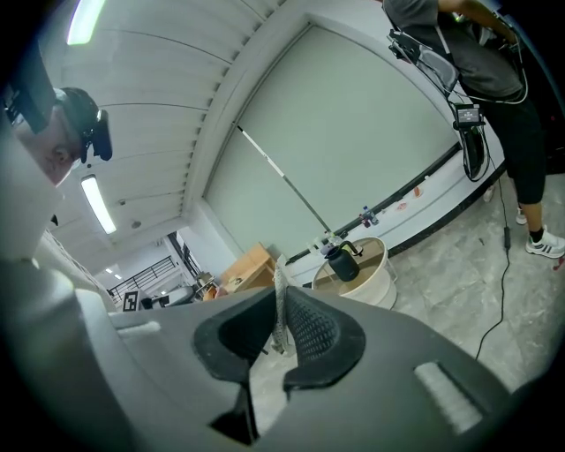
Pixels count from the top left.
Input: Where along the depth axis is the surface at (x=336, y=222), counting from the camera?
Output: 149.9 cm.
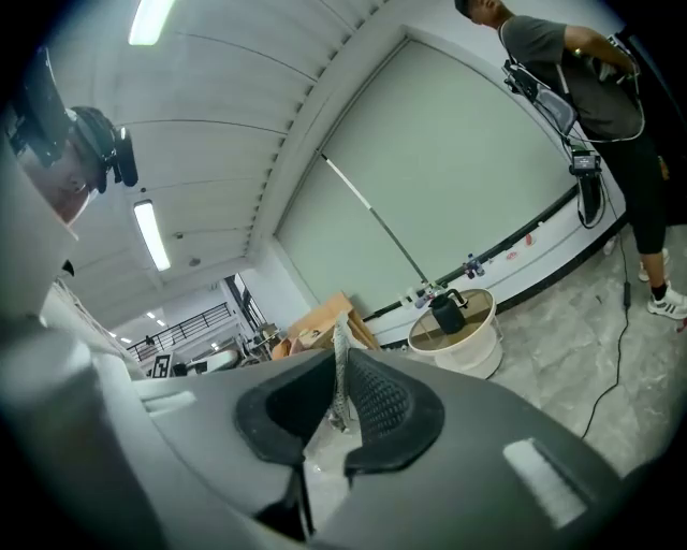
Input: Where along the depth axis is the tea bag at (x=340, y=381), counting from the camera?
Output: 9.7 cm.
